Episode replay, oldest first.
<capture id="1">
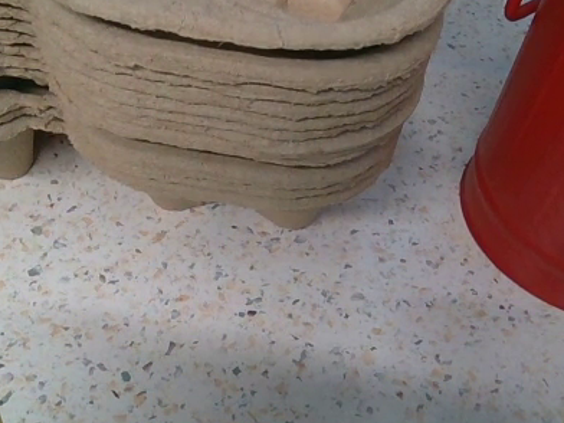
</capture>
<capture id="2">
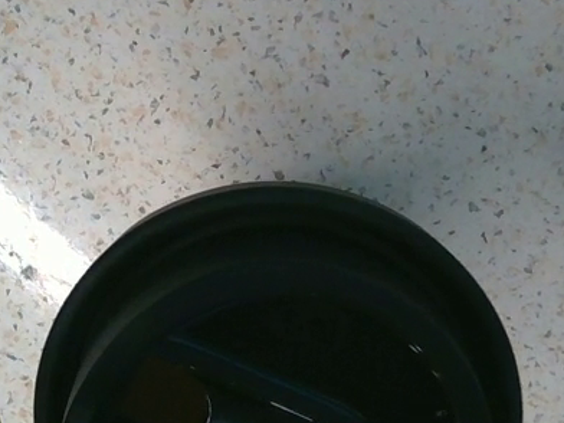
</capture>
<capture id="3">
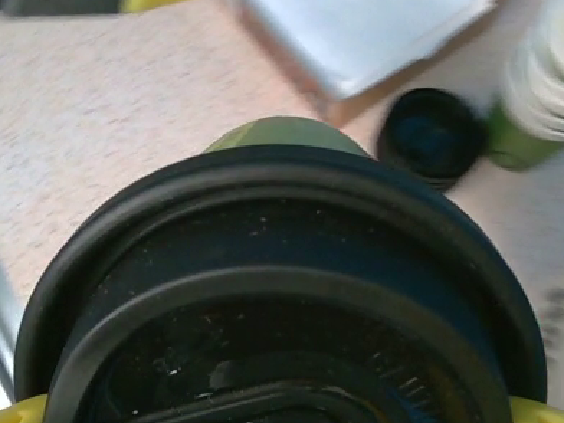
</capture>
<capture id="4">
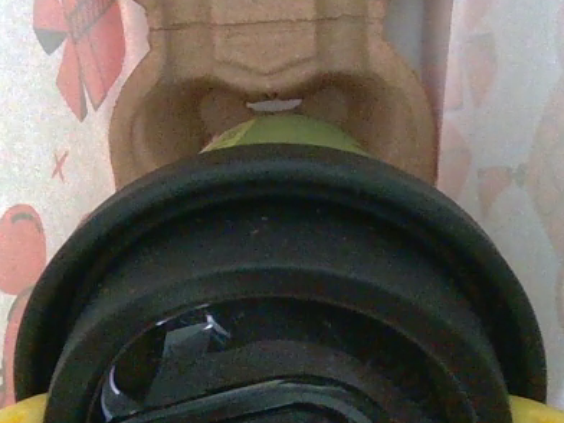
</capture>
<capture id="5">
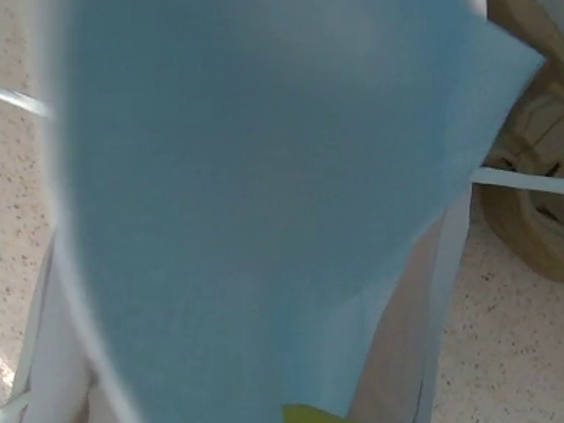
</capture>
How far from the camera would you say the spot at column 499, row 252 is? 42.7 centimeters
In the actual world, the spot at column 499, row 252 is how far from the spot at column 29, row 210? 35.1 centimeters
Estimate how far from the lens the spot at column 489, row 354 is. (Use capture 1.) 17.8 centimeters
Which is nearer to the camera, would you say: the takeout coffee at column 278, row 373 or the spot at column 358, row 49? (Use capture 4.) the takeout coffee at column 278, row 373
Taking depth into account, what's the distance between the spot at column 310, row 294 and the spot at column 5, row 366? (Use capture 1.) 9.7 centimeters
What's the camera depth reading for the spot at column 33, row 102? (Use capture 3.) 54.3 centimeters
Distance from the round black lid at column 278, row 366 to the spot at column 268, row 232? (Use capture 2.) 2.1 centimeters
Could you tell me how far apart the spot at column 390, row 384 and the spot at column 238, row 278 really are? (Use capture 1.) 6.0 centimeters
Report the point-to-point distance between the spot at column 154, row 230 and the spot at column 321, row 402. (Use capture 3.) 3.3 centimeters
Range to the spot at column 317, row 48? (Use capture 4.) 17.3 centimeters
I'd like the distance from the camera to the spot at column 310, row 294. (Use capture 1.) 18.8 centimeters
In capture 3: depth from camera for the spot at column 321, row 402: 7.6 centimeters
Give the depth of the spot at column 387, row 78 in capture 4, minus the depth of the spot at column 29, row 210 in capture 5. -23.1 centimeters
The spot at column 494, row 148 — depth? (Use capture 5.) 33.9 centimeters
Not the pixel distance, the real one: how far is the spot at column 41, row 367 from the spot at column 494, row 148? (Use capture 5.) 28.0 centimeters
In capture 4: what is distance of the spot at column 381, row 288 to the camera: 6.7 centimeters
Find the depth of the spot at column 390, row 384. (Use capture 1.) 17.0 centimeters
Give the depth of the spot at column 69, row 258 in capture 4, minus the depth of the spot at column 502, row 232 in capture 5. -29.2 centimeters
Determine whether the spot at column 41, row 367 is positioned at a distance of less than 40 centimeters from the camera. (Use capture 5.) yes
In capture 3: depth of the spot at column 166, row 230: 7.9 centimeters
